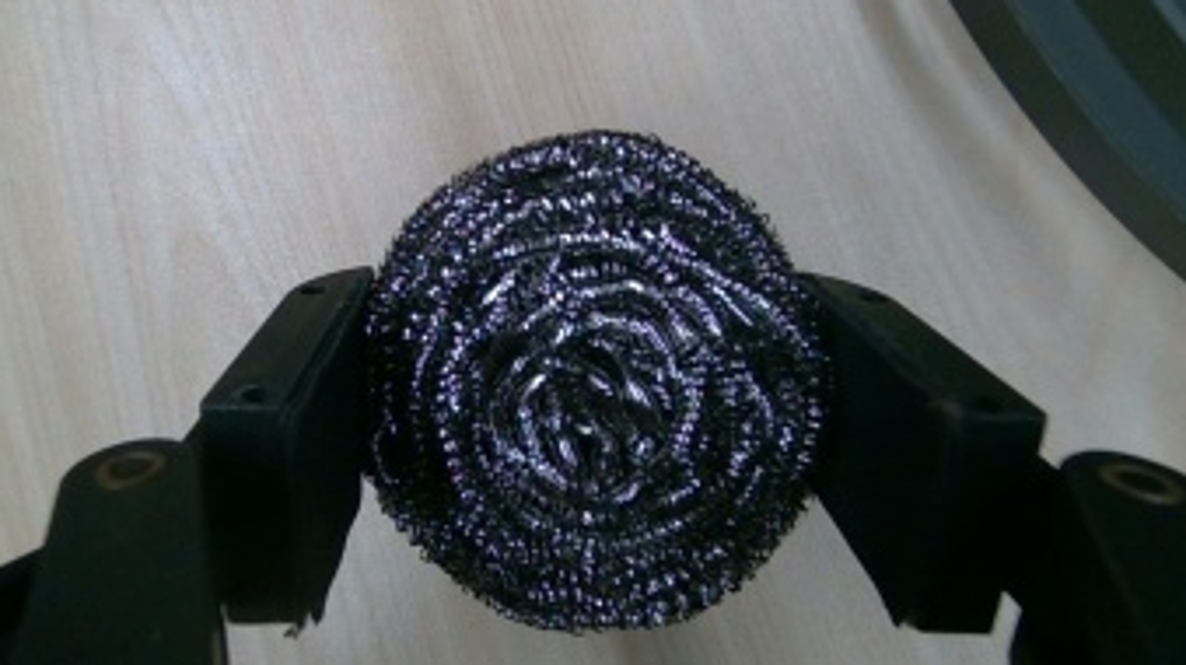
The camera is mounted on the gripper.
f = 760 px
1. Estimate how far from the lens the round steel-wool scourer is. Give it in inches.
3.0 inches.
2. What width must the gripper clear to close on the round steel-wool scourer in inches?
1.9 inches.
